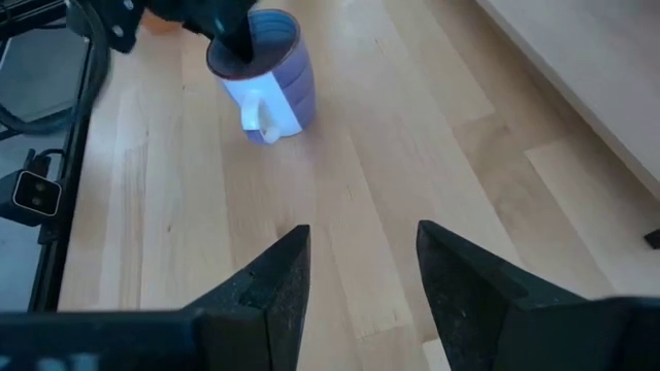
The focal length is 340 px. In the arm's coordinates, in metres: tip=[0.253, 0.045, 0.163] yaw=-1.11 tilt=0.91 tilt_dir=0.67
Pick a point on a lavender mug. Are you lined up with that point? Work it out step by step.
Lavender mug: at (269, 83)
Spot straight below the gripper: (401, 321)
Offset right in the image ≈ -0.080 m
Offset up in the image ≈ 0.169 m
Image right, in the arm's axes = (cos(yaw), sin(yaw)) = (cos(-1.11), sin(-1.11)) = (0.445, -0.896)
Image up, in the arm's axes = (-sin(yaw), cos(yaw)) = (0.896, 0.445)
Move = offset right × image right + offset up × image up = -0.080 × (0.445, -0.896) + 0.169 × (0.896, 0.445) = (0.116, 0.147) m
Target = tip + move = (0.253, 0.045) + (0.116, 0.147) = (0.369, 0.192) m
Distance to move = √(0.116² + 0.147²) = 0.187 m
Lined up (within 0.02 m)? 0.187 ≥ 0.02, so no
